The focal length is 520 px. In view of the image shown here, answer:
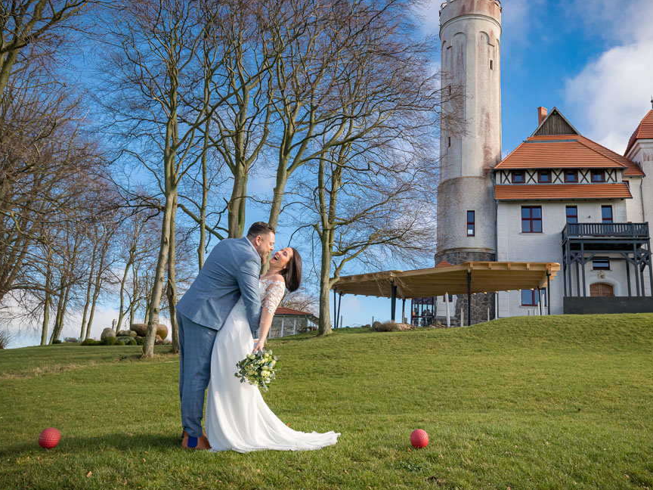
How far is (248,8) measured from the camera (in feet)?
52.0

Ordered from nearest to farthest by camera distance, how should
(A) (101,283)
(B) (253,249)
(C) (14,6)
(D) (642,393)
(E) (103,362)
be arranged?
1. (B) (253,249)
2. (D) (642,393)
3. (C) (14,6)
4. (E) (103,362)
5. (A) (101,283)

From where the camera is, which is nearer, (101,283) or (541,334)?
(541,334)

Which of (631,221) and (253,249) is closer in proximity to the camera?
(253,249)

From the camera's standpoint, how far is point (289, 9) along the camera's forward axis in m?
16.3

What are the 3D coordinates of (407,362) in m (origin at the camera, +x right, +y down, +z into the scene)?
(2.35, 3.37, 14.82)

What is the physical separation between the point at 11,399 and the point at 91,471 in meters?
8.19

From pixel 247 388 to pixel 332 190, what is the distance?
62.5ft

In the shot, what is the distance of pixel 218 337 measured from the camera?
498 cm

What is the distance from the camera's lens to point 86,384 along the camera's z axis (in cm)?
1336

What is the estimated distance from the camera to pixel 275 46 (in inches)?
665

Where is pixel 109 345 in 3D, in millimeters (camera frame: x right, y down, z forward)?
(-10310, 4788, 26006)

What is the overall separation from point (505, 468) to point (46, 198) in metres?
12.5

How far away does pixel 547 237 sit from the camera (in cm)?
3245

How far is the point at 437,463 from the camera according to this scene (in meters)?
5.07

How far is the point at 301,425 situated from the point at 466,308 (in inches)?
1120

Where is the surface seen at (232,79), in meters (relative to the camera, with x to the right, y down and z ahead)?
(-3.22, -5.74, 18.14)

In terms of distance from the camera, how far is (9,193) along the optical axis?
15.7 metres

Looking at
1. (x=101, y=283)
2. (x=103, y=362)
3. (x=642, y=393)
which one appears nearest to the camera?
(x=642, y=393)

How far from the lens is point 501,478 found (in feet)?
15.7

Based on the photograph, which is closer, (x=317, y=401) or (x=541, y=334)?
(x=317, y=401)

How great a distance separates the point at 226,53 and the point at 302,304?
1405 inches

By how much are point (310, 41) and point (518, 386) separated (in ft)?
40.6
